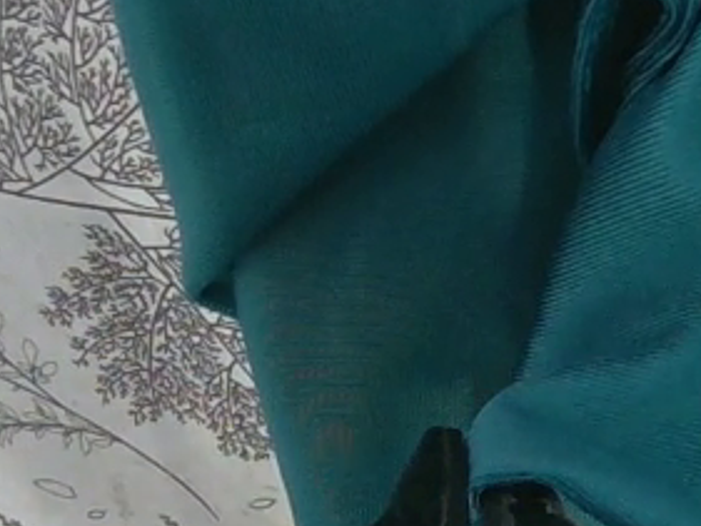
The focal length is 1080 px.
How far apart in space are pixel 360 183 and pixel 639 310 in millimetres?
43

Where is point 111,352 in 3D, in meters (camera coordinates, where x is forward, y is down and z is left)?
(0.192, 0.016, 0.040)

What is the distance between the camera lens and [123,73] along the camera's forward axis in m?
0.162

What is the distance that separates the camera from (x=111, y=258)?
18.0 cm

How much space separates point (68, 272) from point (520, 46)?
8.8cm

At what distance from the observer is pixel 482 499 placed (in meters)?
0.112

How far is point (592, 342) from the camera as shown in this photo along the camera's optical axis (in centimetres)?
14.2

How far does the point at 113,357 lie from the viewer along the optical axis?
0.192 m

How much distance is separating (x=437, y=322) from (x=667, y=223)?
0.040 m

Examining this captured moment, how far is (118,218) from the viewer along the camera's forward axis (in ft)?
0.577

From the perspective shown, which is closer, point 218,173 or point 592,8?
point 592,8

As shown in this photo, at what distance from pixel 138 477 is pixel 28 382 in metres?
0.026

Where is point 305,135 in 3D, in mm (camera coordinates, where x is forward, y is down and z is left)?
(152, -17, 6)

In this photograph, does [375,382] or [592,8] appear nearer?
[592,8]

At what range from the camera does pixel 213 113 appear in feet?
0.499

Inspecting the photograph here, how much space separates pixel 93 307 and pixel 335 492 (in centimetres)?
5.1

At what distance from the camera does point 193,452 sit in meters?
0.198

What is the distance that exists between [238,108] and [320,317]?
34 millimetres

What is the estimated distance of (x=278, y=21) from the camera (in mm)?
143

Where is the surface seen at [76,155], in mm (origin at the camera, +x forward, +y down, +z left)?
(172, -16, 41)
